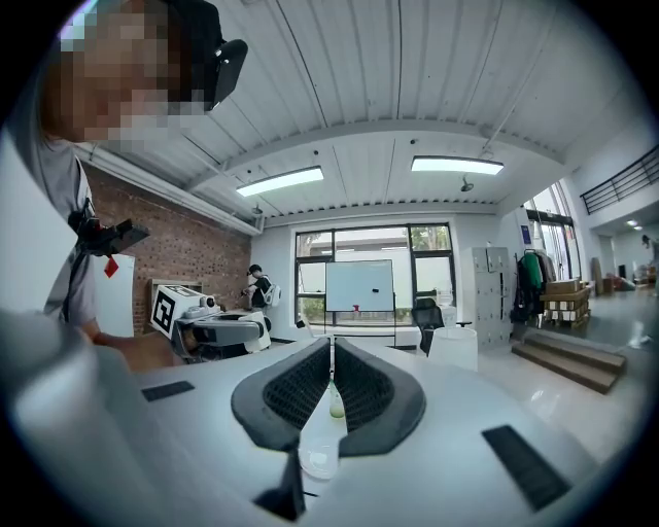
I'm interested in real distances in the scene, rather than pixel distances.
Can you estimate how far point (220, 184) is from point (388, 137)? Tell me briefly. Just about 2.53 m.
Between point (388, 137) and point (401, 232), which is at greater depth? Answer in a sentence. I'd go with point (401, 232).
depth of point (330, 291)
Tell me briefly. Close to 2.75 m.
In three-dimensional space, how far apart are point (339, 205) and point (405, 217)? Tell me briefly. Approximately 1.41 m.
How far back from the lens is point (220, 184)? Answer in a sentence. I'd estimate 2.09 m.
